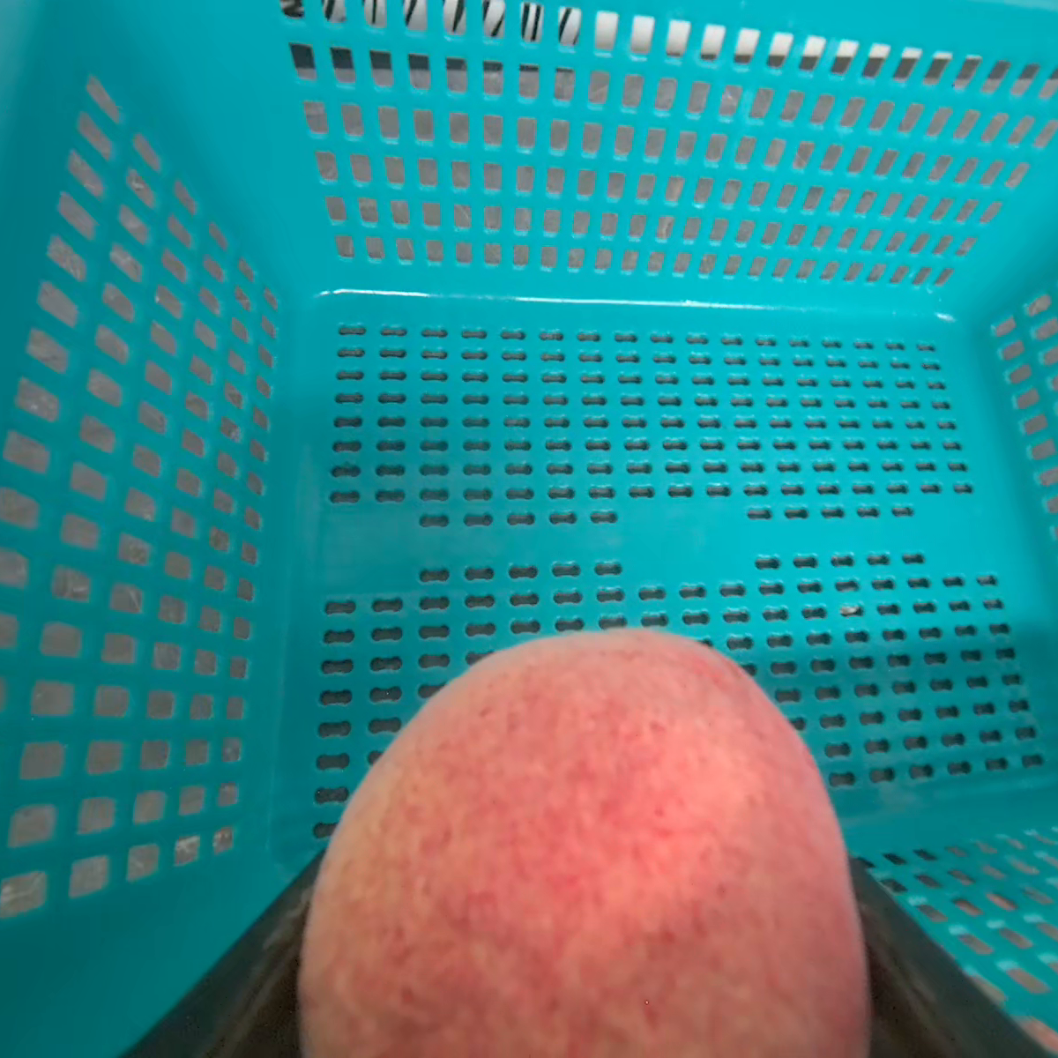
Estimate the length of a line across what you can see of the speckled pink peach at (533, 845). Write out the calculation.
Actual span: about 6.2 cm
Endpoints: (331, 845), (843, 845)
Apparent span = 843 - 331 = 512 px
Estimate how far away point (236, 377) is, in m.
0.187
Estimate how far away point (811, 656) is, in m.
0.214
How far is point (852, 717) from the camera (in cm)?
21.0
